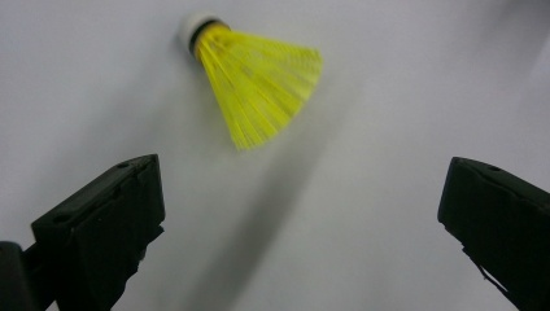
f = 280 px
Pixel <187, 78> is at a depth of 17 centimeters.
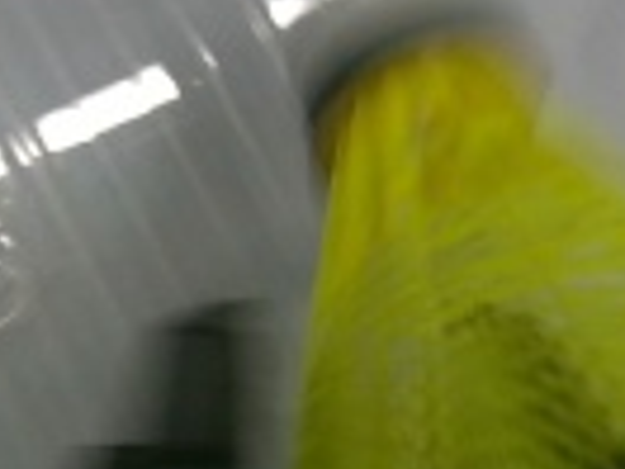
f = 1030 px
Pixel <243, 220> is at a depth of 16 centimeters.
